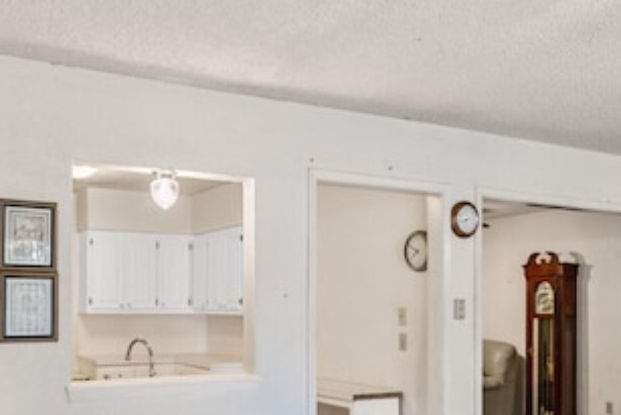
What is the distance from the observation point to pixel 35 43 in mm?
3021

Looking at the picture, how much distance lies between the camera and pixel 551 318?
305 inches

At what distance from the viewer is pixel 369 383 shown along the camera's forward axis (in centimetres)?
511

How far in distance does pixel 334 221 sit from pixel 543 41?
8.49 feet

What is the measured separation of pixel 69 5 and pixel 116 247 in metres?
3.84

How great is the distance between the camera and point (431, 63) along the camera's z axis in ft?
11.2

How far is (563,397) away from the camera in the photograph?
24.9ft

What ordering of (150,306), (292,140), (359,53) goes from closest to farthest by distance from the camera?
(359,53) → (292,140) → (150,306)

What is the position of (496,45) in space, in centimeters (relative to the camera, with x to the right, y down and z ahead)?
(77, -66, 320)

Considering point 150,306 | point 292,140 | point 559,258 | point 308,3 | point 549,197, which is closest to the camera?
point 308,3

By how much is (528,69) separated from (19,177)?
7.75 feet

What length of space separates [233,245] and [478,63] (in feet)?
10.5

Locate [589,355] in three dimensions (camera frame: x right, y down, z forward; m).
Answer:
(2.90, 1.56, 7.70)

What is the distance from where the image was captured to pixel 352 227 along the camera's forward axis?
5.39 metres

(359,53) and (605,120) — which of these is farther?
(605,120)

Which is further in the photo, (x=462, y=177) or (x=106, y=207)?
(x=106, y=207)

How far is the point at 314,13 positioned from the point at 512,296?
251 inches

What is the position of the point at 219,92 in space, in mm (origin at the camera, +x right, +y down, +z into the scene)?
(-468, -575, 3708)

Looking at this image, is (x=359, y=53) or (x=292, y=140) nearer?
(x=359, y=53)

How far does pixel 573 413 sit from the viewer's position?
303 inches

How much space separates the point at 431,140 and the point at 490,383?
4.26 meters

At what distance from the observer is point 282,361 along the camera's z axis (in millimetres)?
3727

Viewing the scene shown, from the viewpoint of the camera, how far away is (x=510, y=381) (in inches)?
318
